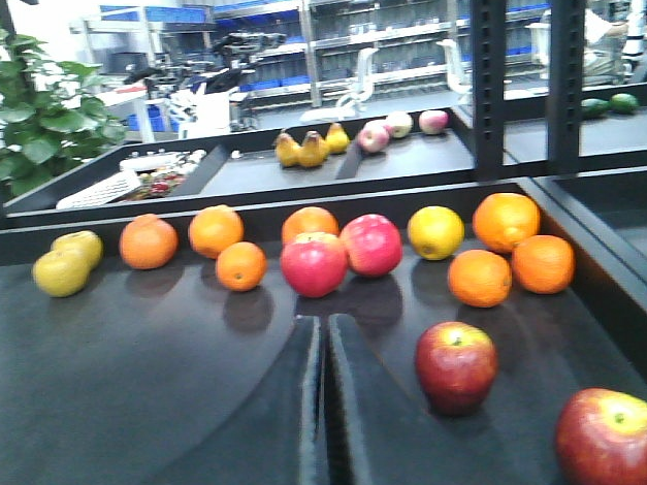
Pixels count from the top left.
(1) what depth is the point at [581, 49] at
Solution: Around 811 mm.
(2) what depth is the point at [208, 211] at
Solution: Around 913 mm.
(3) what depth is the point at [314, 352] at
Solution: Around 98 mm.
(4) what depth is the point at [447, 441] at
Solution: Around 73 mm.
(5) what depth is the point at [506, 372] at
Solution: Around 545 mm.
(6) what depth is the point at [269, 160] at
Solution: Around 1607 mm.
